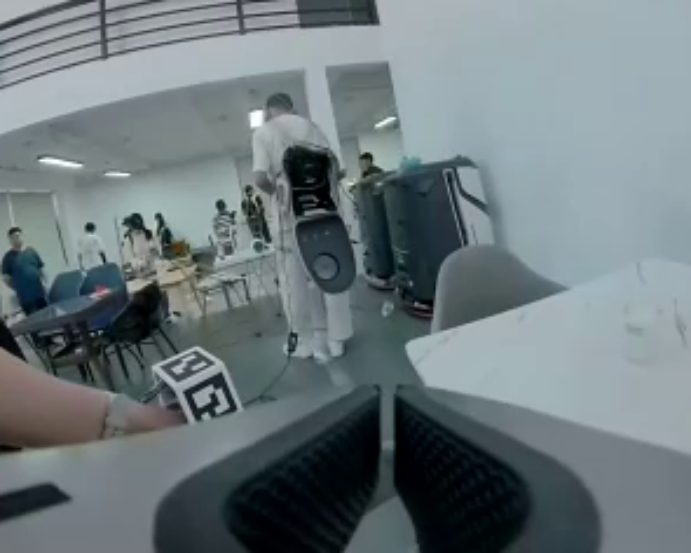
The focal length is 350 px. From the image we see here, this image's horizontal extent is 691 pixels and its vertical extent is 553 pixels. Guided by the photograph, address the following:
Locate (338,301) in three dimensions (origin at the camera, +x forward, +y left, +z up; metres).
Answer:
(2.216, 0.045, -0.153)

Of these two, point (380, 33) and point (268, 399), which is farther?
point (380, 33)

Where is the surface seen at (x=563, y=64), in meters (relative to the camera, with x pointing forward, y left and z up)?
(1.457, -1.155, 1.107)

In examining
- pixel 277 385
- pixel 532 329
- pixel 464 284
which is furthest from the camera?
pixel 277 385

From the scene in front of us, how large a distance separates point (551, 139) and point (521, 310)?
156.8 centimetres

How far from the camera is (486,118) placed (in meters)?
2.21

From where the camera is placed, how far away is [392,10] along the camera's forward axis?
289.9cm

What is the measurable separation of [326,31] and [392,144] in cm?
412.5

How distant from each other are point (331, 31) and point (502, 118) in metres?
2.25

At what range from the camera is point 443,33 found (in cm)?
231.4

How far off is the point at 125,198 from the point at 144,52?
11.681 feet

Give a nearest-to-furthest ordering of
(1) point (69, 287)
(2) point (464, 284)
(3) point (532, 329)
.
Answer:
(3) point (532, 329)
(2) point (464, 284)
(1) point (69, 287)

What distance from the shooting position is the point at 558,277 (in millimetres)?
2021

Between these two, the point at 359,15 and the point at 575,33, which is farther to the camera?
the point at 359,15

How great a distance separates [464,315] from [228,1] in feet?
13.16

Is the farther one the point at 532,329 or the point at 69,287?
the point at 69,287

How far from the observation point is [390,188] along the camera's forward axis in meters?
2.46

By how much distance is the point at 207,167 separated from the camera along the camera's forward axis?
6074mm

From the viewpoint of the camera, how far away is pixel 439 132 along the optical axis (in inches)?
112.21

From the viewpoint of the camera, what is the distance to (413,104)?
311.4 centimetres

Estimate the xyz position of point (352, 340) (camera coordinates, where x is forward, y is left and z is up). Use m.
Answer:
(2.429, -0.044, -0.439)

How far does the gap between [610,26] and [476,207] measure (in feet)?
4.58

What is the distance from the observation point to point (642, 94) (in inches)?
43.94
